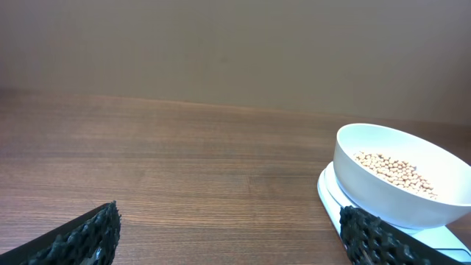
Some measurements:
how far r the fingers from the scale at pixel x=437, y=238
I need it in m.
0.334 m
how far r the fingers from the bowl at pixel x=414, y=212
I need it in m.
0.243 m
